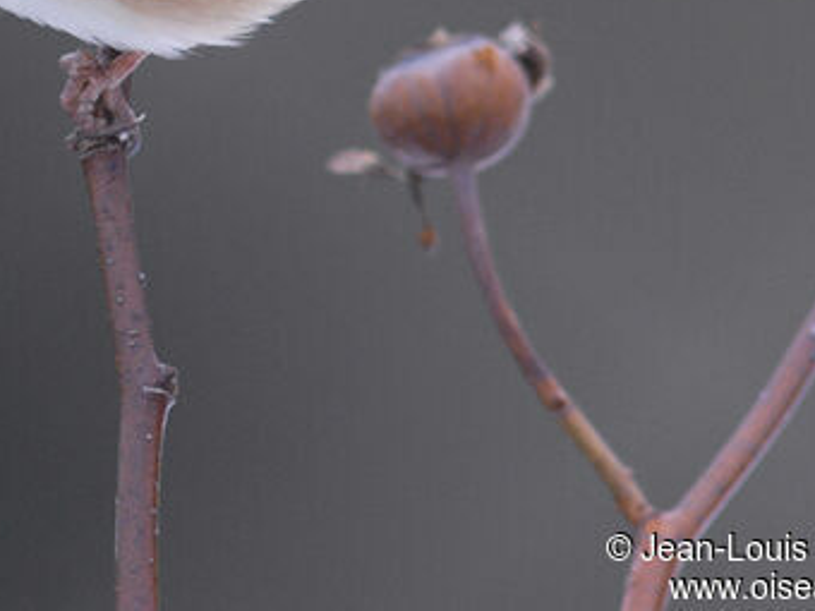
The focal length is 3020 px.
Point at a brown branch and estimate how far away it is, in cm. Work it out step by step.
Pixel: (535, 363)
Edges: (454, 171), (636, 525)
Apparent span = √((636 - 454)² + (525 - 171)²) = 398 px
Actual span ≈ 4.3 cm
Distance from the camera = focal length · actual span / apparent span = 3020 · 4.3 / 398 = 32.6 cm
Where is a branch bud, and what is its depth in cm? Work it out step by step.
Pixel: (461, 99)
Edges: (382, 137), (550, 56)
Apparent span = √((550 - 382)² + (137 - 56)²) = 187 px
Actual span ≈ 2.3 cm
Distance from the camera = focal length · actual span / apparent span = 3020 · 2.3 / 187 = 37.1 cm
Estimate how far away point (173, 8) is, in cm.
43.9
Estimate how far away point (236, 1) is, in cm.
44.7
